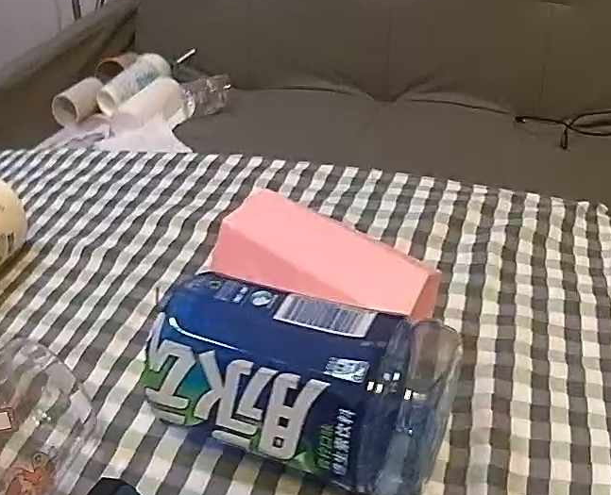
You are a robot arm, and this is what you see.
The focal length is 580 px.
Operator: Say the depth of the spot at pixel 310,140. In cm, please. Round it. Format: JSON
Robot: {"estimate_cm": 94}
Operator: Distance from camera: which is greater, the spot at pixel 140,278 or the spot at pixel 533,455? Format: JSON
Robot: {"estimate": "spot at pixel 140,278"}
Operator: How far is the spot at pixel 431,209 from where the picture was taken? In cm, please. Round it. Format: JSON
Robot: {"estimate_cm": 37}
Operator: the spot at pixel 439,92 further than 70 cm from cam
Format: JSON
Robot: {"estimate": true}
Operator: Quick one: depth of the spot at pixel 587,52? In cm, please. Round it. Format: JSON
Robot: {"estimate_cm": 94}
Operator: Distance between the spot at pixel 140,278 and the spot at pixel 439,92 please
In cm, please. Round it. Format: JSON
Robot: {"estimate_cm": 87}
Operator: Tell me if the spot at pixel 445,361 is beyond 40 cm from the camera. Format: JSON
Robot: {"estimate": false}
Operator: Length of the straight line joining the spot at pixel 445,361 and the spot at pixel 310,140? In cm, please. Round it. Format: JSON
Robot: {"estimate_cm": 79}
